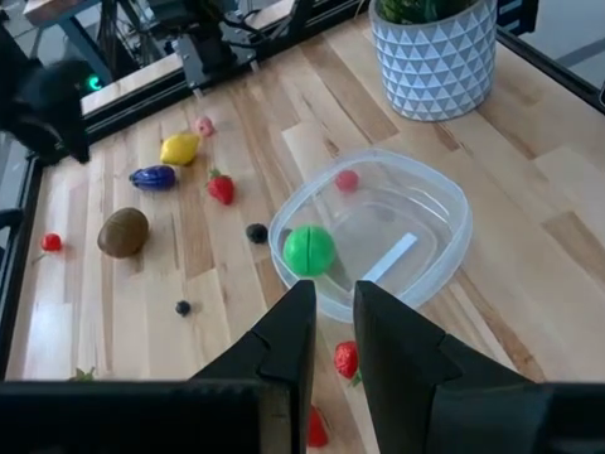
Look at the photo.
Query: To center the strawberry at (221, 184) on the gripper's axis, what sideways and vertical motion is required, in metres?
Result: 0.114 m left and 0.063 m down
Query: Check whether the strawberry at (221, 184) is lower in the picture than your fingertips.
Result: No
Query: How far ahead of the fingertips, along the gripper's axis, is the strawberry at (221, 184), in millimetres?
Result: Approximately 396 mm
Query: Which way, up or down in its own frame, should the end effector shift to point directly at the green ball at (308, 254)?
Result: Down
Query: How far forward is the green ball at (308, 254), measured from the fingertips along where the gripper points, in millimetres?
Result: Approximately 249 mm
